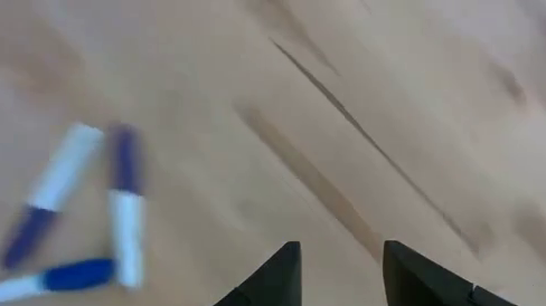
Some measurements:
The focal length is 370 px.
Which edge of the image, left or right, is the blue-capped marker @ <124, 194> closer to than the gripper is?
left

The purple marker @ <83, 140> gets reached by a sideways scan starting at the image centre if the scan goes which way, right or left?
left

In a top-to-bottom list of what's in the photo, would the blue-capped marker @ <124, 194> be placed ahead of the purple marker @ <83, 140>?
no

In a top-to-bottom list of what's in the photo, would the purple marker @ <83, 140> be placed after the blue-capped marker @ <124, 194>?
no

